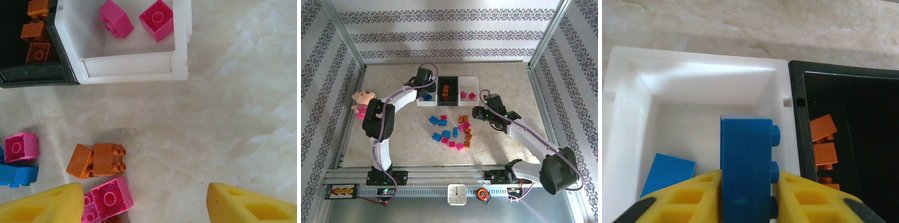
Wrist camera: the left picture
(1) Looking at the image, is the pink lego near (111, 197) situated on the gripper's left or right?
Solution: Looks like left.
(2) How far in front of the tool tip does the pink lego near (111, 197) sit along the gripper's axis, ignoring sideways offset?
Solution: That'd be 0.075 meters.
